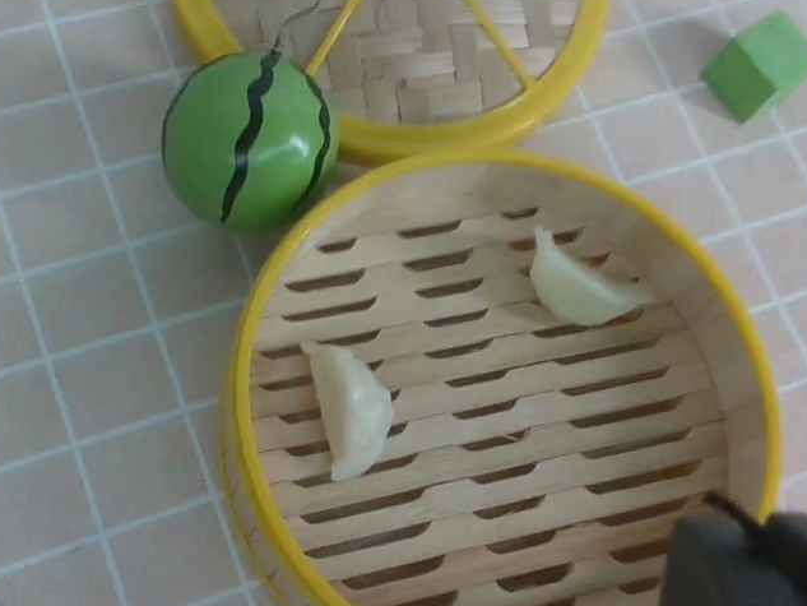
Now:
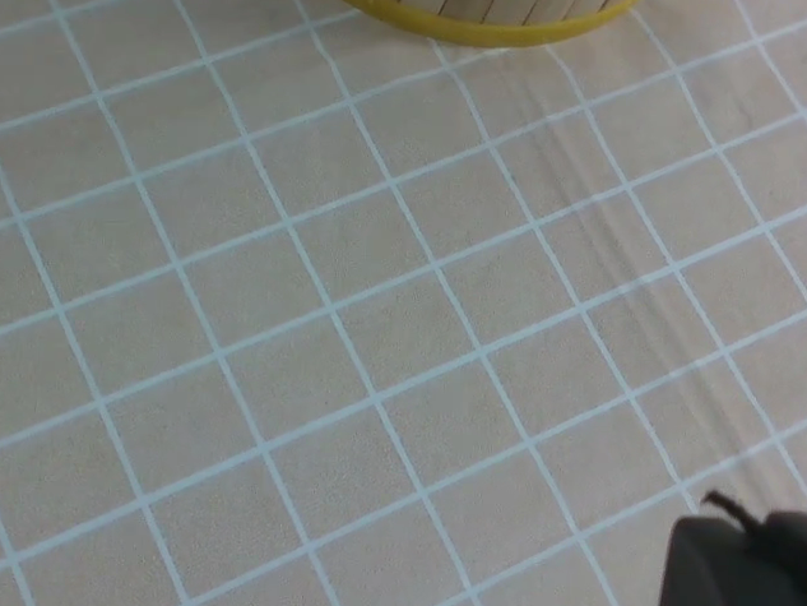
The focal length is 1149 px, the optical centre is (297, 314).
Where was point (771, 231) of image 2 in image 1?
out of view
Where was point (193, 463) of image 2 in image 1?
out of view
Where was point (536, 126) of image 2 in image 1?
out of view
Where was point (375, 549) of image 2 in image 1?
out of view
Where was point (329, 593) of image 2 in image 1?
out of view
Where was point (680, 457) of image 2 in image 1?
out of view
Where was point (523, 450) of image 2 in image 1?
out of view
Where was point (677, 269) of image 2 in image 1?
out of view
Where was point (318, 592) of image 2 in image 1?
out of view
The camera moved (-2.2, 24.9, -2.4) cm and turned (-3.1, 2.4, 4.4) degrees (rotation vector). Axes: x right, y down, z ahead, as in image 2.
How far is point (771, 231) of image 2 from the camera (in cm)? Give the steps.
Match in image 1: out of view, so can't triangulate
Depth ≈ 50.3 cm
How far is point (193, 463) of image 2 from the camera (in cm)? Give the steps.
Match in image 1: out of view, so can't triangulate
Depth ≈ 42.2 cm
